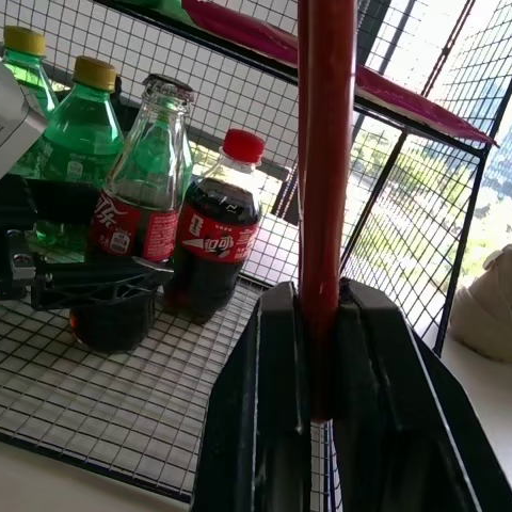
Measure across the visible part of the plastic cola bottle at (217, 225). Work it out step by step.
True size ≈ 14.6 cm
Edge pixels: (188, 314), (248, 133)
Apparent size = √((248 − 188)² + (314 − 133)²) = 191 px
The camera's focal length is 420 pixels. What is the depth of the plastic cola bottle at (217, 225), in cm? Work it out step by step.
Depth = focal length × true size ÷ apparent size = 420 × 14.6 ÷ 191 = 32.1 cm
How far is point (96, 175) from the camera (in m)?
0.326
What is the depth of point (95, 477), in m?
0.201
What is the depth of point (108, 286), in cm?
22.7
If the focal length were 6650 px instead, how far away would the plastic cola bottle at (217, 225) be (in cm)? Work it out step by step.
Depth = focal length × true size ÷ apparent size = 6650 × 14.6 ÷ 191 = 508.3 cm
